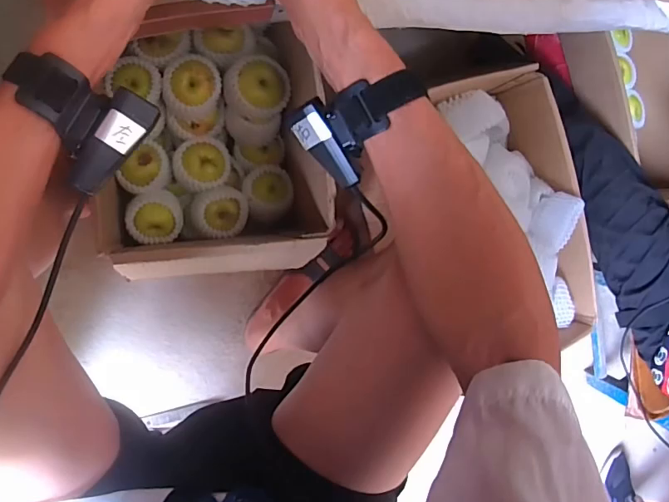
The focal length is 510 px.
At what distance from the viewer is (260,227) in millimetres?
711

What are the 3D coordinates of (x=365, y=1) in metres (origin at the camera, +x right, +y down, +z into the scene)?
(0.039, -0.217, 0.416)

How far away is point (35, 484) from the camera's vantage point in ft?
1.125

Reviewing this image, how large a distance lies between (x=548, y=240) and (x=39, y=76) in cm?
67.6

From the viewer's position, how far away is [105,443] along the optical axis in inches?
15.87

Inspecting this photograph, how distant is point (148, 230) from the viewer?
661 mm

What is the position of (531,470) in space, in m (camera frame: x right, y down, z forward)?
(0.111, 0.111, 0.238)

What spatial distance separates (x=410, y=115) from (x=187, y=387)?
63.2cm

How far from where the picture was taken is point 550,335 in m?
0.310

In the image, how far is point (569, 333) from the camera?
0.748 m

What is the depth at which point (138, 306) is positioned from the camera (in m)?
0.764

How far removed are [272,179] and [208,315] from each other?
0.247 metres

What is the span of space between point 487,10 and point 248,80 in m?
0.327

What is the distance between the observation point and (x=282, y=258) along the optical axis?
58.8 centimetres

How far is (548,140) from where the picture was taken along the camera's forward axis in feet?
2.354

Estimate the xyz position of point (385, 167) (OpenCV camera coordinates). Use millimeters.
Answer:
(34, -53, 327)
